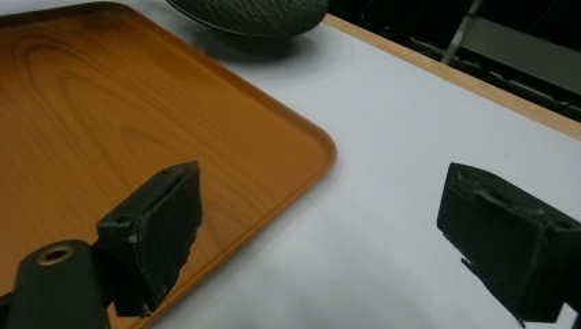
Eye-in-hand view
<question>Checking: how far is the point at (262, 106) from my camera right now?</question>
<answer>It's roughly 29.2 cm from the lens.</answer>
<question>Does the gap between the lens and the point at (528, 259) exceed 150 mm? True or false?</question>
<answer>false</answer>
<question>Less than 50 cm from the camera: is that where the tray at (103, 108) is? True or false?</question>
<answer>true</answer>
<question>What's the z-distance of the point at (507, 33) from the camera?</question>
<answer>The camera is 169.5 cm from the point at (507, 33).</answer>
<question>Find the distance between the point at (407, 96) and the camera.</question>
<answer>35.0 cm from the camera.</answer>
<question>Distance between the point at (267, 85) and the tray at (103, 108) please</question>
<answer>The distance is about 16.0 cm.</answer>
